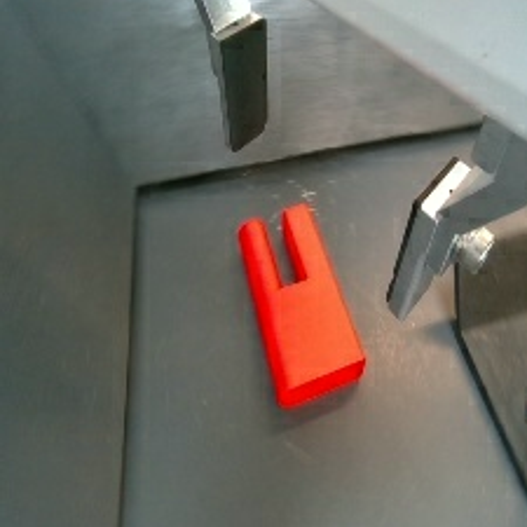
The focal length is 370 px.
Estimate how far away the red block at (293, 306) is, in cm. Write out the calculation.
True size ≈ 5.2 cm
Opposite edges: (259, 318), (341, 291)
Size in the image = √((341 - 259)² + (318 - 291)²) = 86 px
Distance from the camera = focal length · true size / size in the image = 370 · 5.2 / 86 = 22.4 cm
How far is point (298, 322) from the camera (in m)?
0.219
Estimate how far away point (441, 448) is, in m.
0.204
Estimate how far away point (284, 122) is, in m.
0.302
